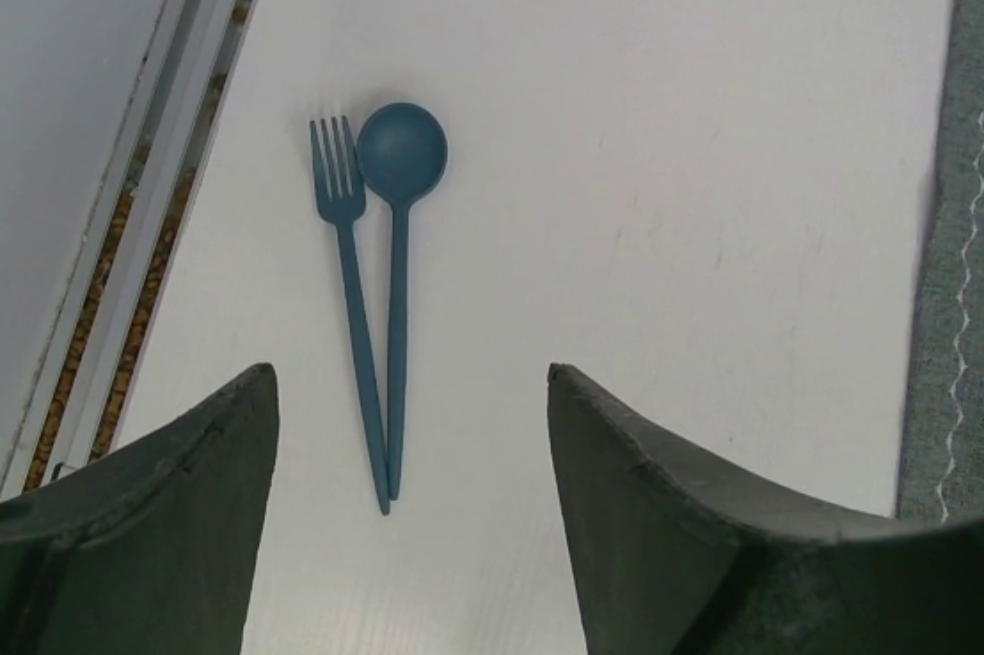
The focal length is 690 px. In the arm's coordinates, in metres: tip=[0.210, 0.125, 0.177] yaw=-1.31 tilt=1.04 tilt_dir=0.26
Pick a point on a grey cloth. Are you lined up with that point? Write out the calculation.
Grey cloth: at (942, 446)
Spot straight below the gripper: (418, 397)
Error right in the image ≈ 0.241 m
Error up in the image ≈ -0.025 m
Image right, in the arm's axes = (cos(yaw), sin(yaw)) = (cos(-1.31), sin(-1.31)) = (0.258, -0.966)
Image up, in the arm's axes = (-sin(yaw), cos(yaw)) = (0.966, 0.258)
Move = error right * image right + error up * image up = 0.241 * (0.258, -0.966) + (-0.025) * (0.966, 0.258) = (0.038, -0.239) m
Target = tip + move = (0.210, 0.125) + (0.038, -0.239) = (0.248, -0.114) m
Distance to move = sqrt(0.038^2 + (-0.239)^2) = 0.242 m
Lined up (within 0.02 m)? 0.242 >= 0.02, so no
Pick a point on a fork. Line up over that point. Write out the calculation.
Fork: at (338, 183)
Spot straight below the gripper: (418, 397)
Error right in the image ≈ -0.036 m
Error up in the image ≈ 0.100 m
Image right, in the arm's axes = (cos(yaw), sin(yaw)) = (cos(-1.31), sin(-1.31)) = (0.258, -0.966)
Image up, in the arm's axes = (-sin(yaw), cos(yaw)) = (0.966, 0.258)
Move = error right * image right + error up * image up = -0.036 * (0.258, -0.966) + 0.100 * (0.966, 0.258) = (0.087, 0.061) m
Target = tip + move = (0.210, 0.125) + (0.087, 0.061) = (0.297, 0.186) m
Distance to move = sqrt(0.087^2 + 0.061^2) = 0.106 m
Lined up before the move (within 0.02 m)? 0.106 >= 0.02, so no
